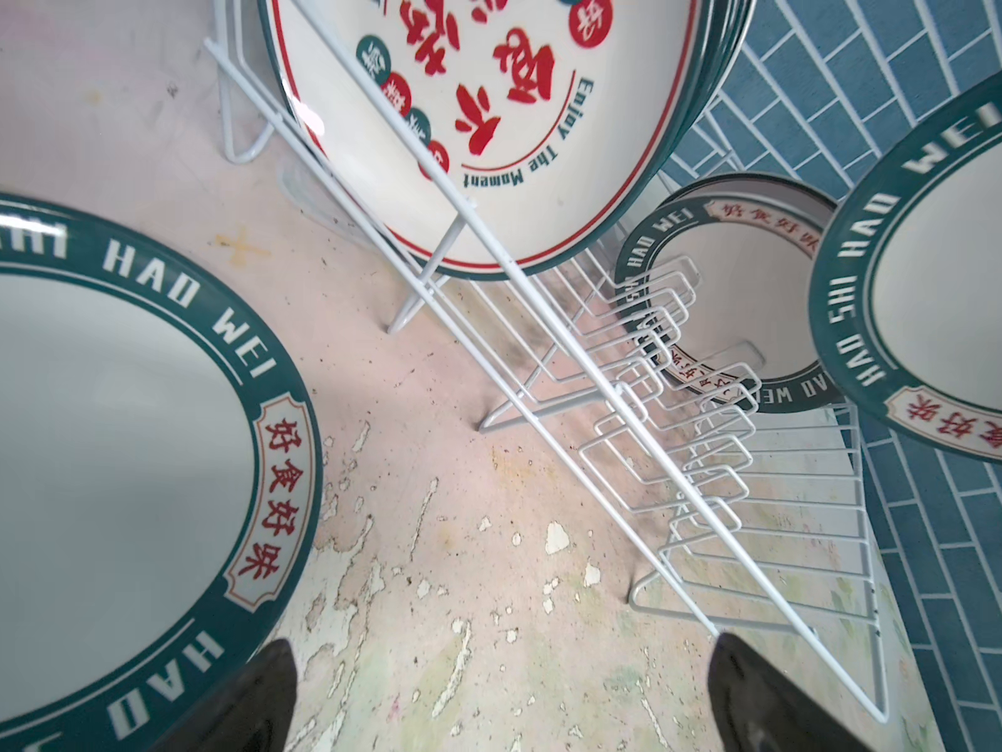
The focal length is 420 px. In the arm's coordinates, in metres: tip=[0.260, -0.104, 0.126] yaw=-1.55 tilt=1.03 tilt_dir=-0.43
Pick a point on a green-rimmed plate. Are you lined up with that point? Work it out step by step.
Green-rimmed plate: at (964, 301)
Where the gripper would land if it went straight down: (332, 637)
Offset right in the picture ≈ 0.218 m
Offset up in the picture ≈ 0.135 m
Picture right, in the arm's axes = (cos(yaw), sin(yaw)) = (cos(-1.55), sin(-1.55)) = (0.021, -1.000)
Picture up, in the arm's axes = (-sin(yaw), cos(yaw)) = (1.000, 0.021)
Move = offset right × picture right + offset up × picture up = 0.218 × (0.021, -1.000) + 0.135 × (1.000, 0.021) = (0.140, -0.215) m
Target = tip + move = (0.260, -0.104) + (0.140, -0.215) = (0.400, -0.319) m
Distance to move = √(0.140² + (-0.215)²) = 0.257 m
Lined up (within 0.02 m)? 0.257 ≥ 0.02, so no
